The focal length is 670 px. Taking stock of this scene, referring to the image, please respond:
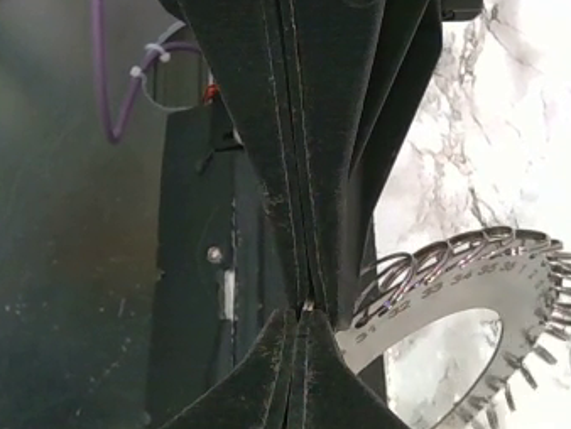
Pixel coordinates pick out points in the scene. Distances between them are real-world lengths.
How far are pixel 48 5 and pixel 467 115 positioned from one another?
1.466 feet

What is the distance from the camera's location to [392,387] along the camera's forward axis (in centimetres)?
38.7

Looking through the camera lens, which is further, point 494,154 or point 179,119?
point 179,119

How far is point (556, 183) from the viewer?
0.404 meters

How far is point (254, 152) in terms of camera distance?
131 millimetres

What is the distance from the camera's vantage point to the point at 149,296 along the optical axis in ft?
1.573

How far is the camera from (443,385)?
1.235ft

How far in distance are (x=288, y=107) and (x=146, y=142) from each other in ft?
1.433

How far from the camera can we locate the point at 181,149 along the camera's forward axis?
52.9cm

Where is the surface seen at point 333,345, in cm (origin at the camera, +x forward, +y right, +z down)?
(11.8, 0.9, 2.4)

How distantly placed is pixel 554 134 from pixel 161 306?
29.1cm

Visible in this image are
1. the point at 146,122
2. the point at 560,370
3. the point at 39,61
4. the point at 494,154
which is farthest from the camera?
the point at 39,61

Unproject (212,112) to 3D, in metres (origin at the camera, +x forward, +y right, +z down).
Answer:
(0.533, -0.057, -0.081)

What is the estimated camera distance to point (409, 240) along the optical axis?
425 millimetres

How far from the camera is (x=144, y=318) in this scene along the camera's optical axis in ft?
1.551

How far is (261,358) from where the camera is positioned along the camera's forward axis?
4.41 inches

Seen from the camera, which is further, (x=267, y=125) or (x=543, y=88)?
(x=543, y=88)

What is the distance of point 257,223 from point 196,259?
51 millimetres

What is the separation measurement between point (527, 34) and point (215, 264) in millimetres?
272

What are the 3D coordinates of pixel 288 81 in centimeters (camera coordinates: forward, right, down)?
(12.4, 0.1, -2.4)

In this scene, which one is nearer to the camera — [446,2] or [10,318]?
[446,2]

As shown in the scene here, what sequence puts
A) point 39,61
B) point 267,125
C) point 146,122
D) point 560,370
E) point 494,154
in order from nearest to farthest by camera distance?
point 267,125
point 560,370
point 494,154
point 146,122
point 39,61

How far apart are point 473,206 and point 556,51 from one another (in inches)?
5.03
